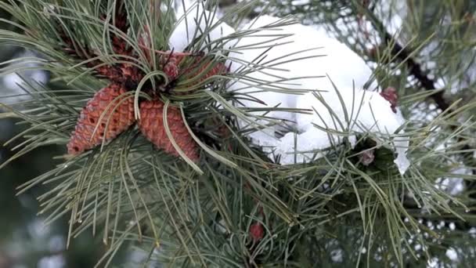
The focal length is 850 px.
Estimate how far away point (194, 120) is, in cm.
55.9
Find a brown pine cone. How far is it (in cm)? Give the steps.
Location: (95, 115)
Edges: (69, 153), (126, 90)
Apparent size = sqrt((126 - 69)^2 + (153 - 90)^2) = 85 px
Actual size ≈ 5.1 cm
Distance from the camera = focal length * actual size / apparent size = 850 * 5.1 / 85 = 51.0 cm
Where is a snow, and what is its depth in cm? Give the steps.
Location: (297, 85)
Edges: (182, 17), (407, 158)
Apparent size = sqrt((407 - 182)^2 + (158 - 17)^2) = 266 px
Actual size ≈ 17.2 cm
Distance from the camera = focal length * actual size / apparent size = 850 * 17.2 / 266 = 55.0 cm
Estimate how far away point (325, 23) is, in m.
0.787
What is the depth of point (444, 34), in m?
0.775
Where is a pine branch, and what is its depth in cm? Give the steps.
Location: (410, 63)
Edges: (367, 9), (450, 111)
Apparent size = sqrt((450 - 367)^2 + (111 - 9)^2) = 132 px
Actual size ≈ 11.4 cm
Distance from the camera = focal length * actual size / apparent size = 850 * 11.4 / 132 = 73.4 cm
